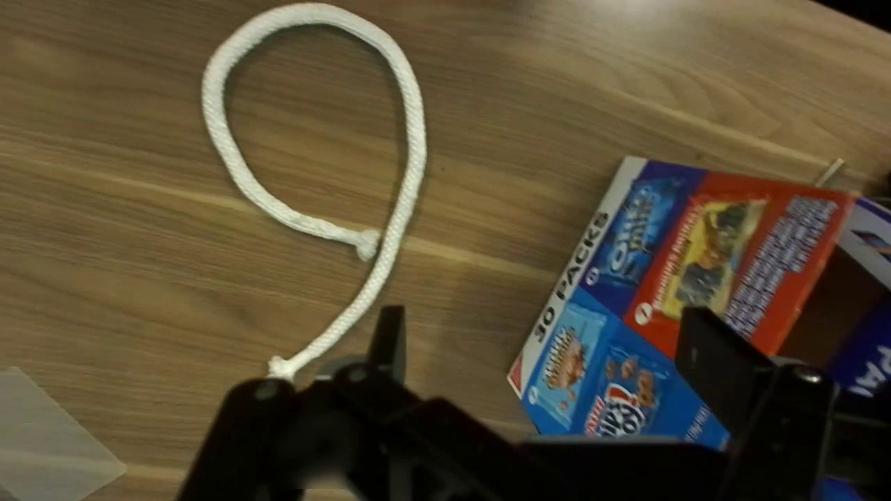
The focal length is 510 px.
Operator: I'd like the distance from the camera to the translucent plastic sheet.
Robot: The depth is 18.1 inches.
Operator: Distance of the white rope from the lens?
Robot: Depth: 14.6 inches.
